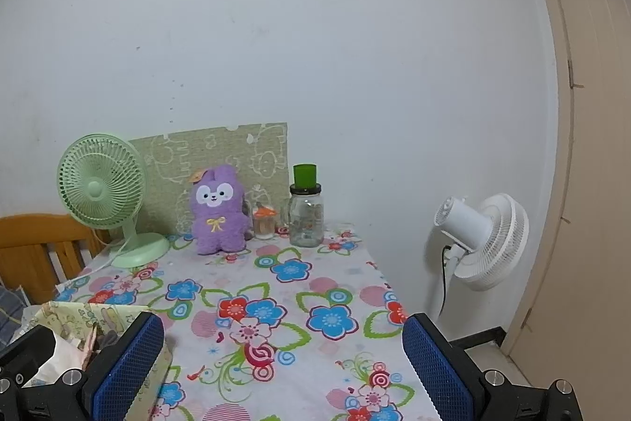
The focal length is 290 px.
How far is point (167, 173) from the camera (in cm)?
73.8
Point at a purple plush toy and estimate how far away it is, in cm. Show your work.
Position in the image: (220, 223)
Opposite edges: (192, 211), (242, 207)
Span in pixels = √((242 - 192)² + (211 - 207)²) = 50 px
Real span ≈ 12.2 cm
Distance = focal length · real span / span in pixels = 290 · 12.2 / 50 = 70.8 cm
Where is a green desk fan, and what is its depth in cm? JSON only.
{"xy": [100, 170], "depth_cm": 50.3}
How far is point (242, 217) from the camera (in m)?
0.69
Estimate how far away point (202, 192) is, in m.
0.68
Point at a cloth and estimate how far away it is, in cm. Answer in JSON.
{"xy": [293, 408], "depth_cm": 29.6}
